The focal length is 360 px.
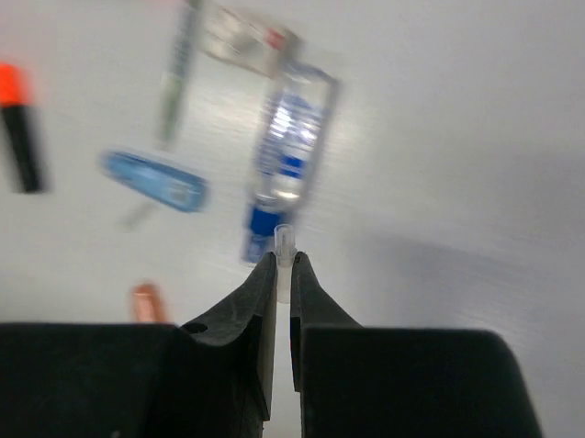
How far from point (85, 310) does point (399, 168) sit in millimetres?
292

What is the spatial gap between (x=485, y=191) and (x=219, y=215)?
0.179m

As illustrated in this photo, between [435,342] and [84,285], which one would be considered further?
[84,285]

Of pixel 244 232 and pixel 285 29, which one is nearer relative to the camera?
pixel 285 29

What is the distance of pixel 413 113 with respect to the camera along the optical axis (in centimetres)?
21.7

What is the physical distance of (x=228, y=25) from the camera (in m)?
0.226

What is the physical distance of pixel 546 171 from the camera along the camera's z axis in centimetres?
20.0

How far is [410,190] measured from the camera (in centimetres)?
22.5

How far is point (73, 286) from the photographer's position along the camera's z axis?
0.322m

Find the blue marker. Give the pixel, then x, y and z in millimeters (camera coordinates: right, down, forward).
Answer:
[290,150], at (-1, -42, 220)

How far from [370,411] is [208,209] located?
0.250 metres

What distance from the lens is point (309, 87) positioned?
8.26 inches

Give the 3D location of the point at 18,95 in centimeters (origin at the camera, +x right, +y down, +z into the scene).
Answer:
(-22.5, -10.1, 29.6)

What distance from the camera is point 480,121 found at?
20.6cm

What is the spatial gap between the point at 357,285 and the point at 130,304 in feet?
0.630

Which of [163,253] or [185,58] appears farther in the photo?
[163,253]

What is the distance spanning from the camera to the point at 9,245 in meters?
0.336

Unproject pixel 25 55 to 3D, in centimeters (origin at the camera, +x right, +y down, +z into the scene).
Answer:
(-21.9, -13.4, 29.5)
